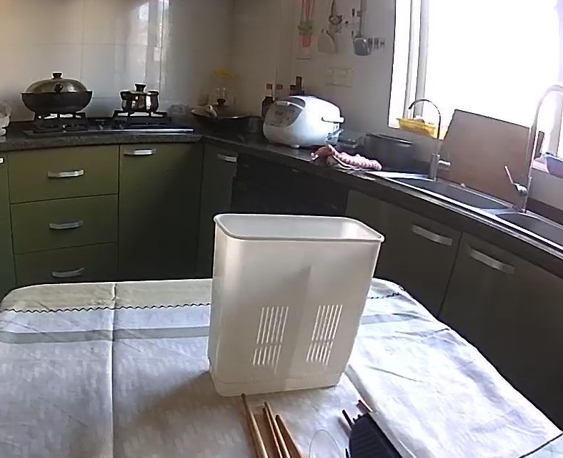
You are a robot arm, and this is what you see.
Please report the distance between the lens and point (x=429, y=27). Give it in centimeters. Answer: 173.0
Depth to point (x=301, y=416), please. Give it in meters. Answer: 0.373
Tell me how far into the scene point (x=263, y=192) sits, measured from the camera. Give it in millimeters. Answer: 1648
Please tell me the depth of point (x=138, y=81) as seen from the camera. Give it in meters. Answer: 2.202
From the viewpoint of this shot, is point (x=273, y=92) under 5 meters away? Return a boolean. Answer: True
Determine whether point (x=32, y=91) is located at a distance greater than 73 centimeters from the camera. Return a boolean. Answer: True
